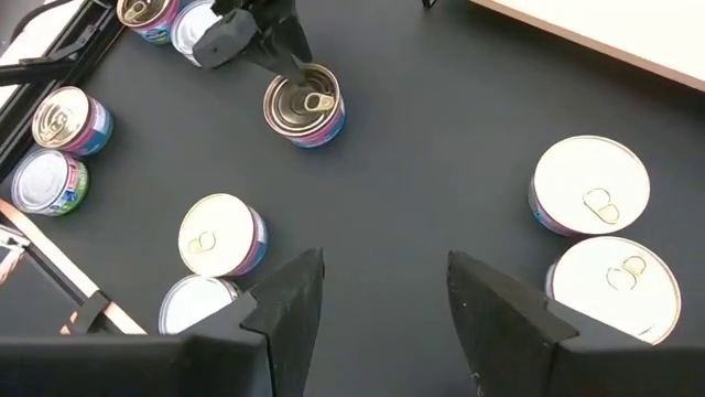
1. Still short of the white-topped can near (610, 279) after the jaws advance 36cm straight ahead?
No.
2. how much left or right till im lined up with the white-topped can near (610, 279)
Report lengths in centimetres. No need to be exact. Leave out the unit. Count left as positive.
-19
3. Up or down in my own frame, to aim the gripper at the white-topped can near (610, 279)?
down
